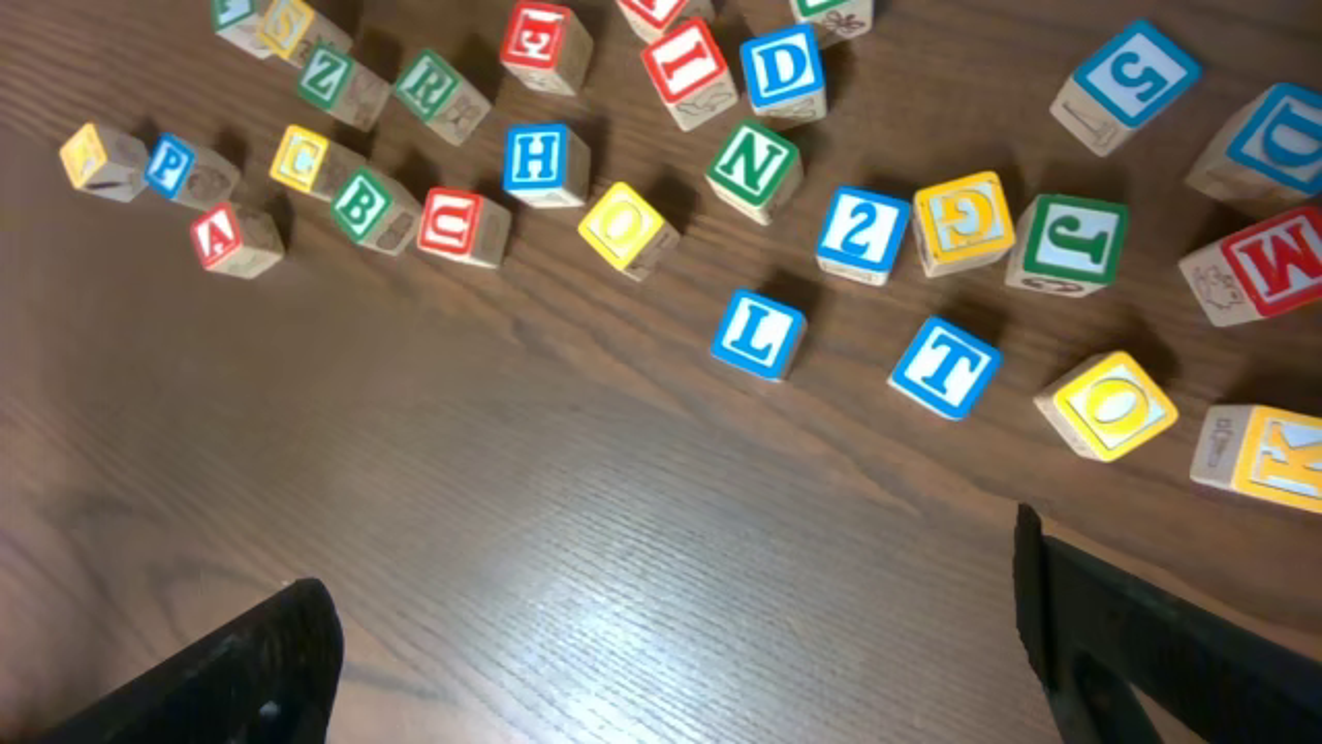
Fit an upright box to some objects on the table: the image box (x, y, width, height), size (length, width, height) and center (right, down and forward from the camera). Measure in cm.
wooden letter block: [1051, 21, 151, 136]; [3.6, 3.0, 3.1]; [17.4, -10.5, 25.6] cm
wooden letter block: [742, 25, 84, 105]; [3.2, 3.1, 3.1]; [5.5, -12.5, 29.2] cm
wooden letter block: [706, 120, 98, 105]; [3.3, 3.2, 3.1]; [4.2, -8.4, 29.3] cm
wooden letter block: [642, 19, 97, 113]; [3.2, 3.0, 3.1]; [1.5, -13.2, 30.3] cm
wooden letter block: [578, 182, 102, 99]; [3.3, 3.0, 3.1]; [-1.3, -6.3, 30.8] cm
wooden letter block: [417, 188, 95, 81]; [3.2, 3.2, 3.1]; [-9.6, -6.9, 33.2] cm
wooden letter block: [395, 50, 97, 97]; [3.2, 2.9, 3.1]; [-11.0, -13.9, 34.0] cm

